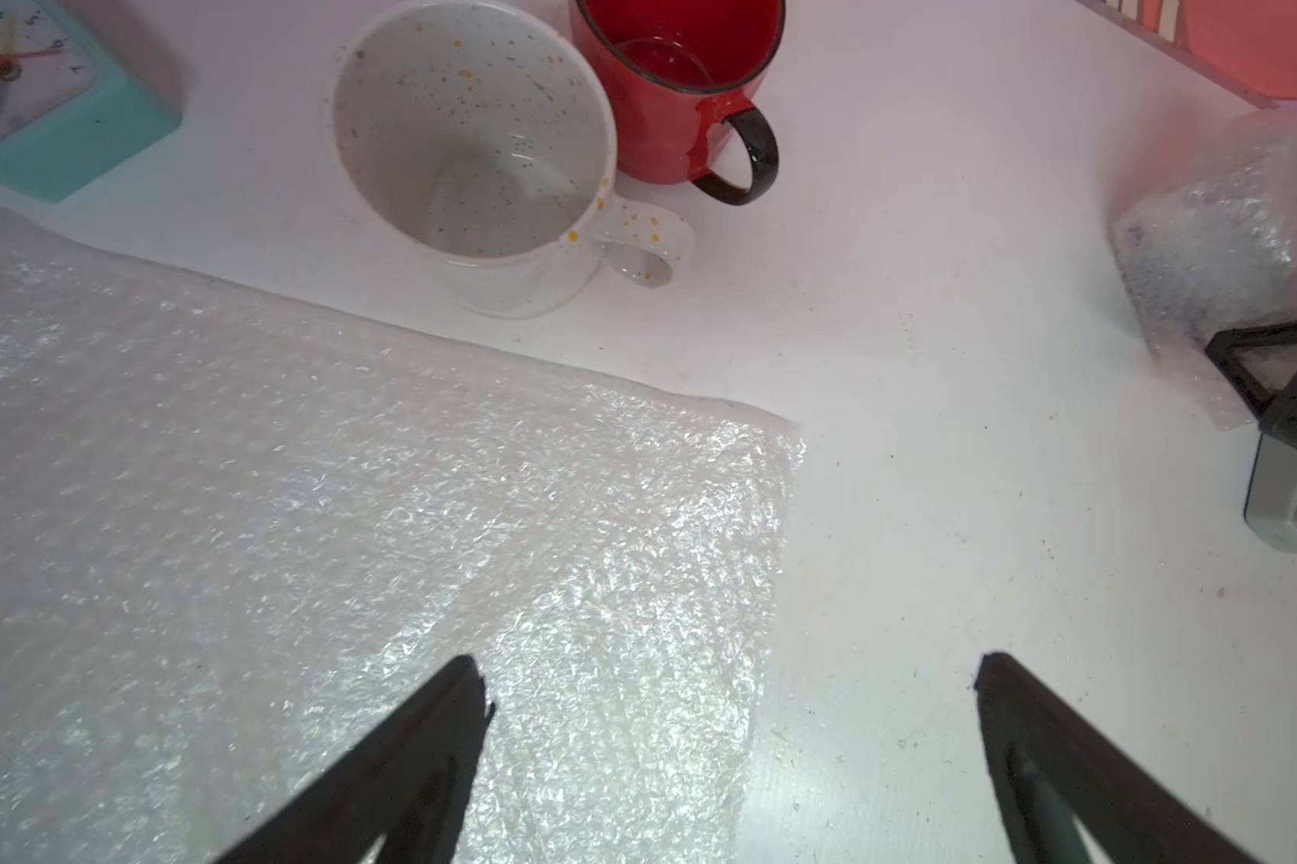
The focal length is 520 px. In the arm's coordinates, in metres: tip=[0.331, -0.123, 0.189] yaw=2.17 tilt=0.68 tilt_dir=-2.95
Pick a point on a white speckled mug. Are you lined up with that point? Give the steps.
White speckled mug: pixel (472, 148)
Spot straight below the gripper: (620, 552)
Error right in the picture ≈ -0.075 m
Error up in the picture ≈ 0.177 m
Picture right, in the arm's axes = (cos(yaw), sin(yaw)) = (cos(2.17), sin(2.17)) = (-0.564, 0.826)
Picture up, in the arm's axes = (-sin(yaw), cos(yaw)) = (-0.826, -0.564)
Move = error right * picture right + error up * picture up = -0.075 * (-0.564, 0.826) + 0.177 * (-0.826, -0.564) = (-0.104, -0.162) m
Target = tip + move = (0.331, -0.123) + (-0.104, -0.162) = (0.227, -0.285) m
Length of the move = sqrt((-0.104)^2 + (-0.162)^2) = 0.193 m
Lined up (within 0.02 m)? 0.193 >= 0.02, so no
